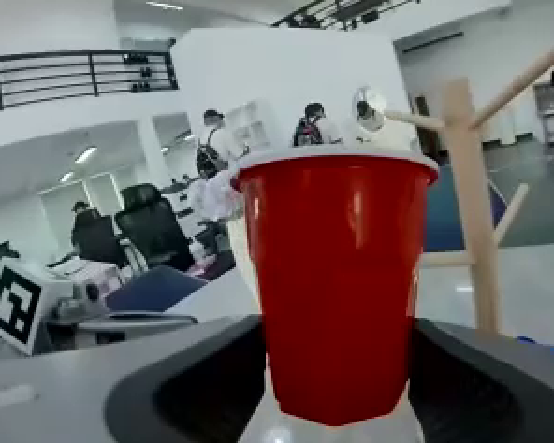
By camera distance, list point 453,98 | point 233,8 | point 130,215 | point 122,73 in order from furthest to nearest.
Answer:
point 233,8 → point 122,73 → point 130,215 → point 453,98

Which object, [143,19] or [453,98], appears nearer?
[453,98]

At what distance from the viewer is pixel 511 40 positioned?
3.118 m

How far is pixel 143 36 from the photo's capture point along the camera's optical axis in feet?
18.366

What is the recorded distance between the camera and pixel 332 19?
4.626 metres

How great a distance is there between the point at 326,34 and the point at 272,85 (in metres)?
1.095

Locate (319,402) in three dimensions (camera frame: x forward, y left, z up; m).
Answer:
(0.084, -0.011, -0.058)

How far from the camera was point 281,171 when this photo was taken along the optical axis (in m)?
0.078

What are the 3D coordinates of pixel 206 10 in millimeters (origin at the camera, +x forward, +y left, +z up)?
(5809, 1930, 4973)

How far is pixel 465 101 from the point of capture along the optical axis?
13.6 cm

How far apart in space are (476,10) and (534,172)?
8.759ft

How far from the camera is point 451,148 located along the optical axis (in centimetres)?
15.4

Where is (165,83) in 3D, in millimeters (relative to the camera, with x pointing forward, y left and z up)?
(5399, 2387, 2743)

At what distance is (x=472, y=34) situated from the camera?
3486 millimetres

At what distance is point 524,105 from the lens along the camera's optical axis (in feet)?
11.451

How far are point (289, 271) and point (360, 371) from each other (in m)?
0.038

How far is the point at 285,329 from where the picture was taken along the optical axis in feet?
0.285

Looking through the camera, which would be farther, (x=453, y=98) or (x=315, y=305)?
(x=453, y=98)

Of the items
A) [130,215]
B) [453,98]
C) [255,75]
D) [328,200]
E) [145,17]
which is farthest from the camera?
[145,17]

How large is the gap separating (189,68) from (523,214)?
5.455 meters

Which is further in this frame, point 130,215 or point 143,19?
point 143,19

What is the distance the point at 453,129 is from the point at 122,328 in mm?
298

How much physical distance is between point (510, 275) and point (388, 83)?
3.200 metres
